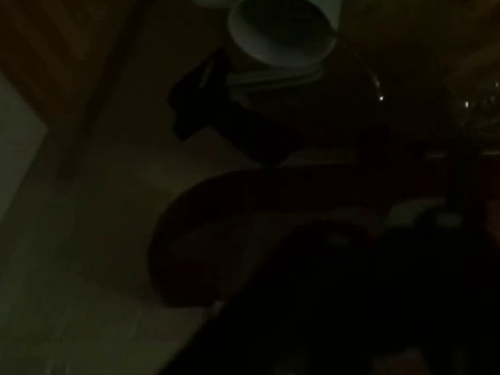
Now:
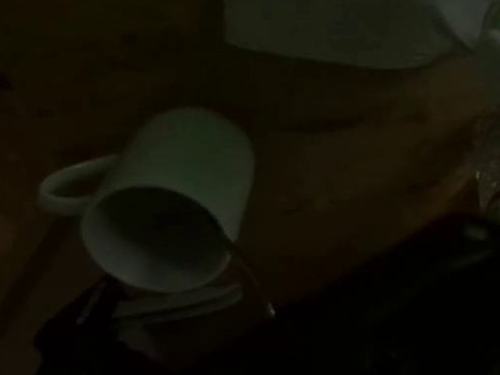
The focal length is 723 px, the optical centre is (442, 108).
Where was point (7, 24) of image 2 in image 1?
out of view
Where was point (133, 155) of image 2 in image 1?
out of view
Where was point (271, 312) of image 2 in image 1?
[343, 87]
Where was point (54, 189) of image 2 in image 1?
out of view
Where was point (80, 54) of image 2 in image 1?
out of view
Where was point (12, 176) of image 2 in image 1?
out of view
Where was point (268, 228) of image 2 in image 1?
[346, 23]
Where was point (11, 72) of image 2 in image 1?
out of view
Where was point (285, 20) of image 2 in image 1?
out of view
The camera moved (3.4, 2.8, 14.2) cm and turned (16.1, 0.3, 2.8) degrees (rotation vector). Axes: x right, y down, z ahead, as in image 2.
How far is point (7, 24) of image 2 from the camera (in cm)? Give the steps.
Same point in image 1: out of view, so can't triangulate
Depth by eye ~ 43.3 cm
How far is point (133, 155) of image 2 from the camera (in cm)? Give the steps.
Same point in image 1: out of view, so can't triangulate
Depth by eye ~ 40.9 cm
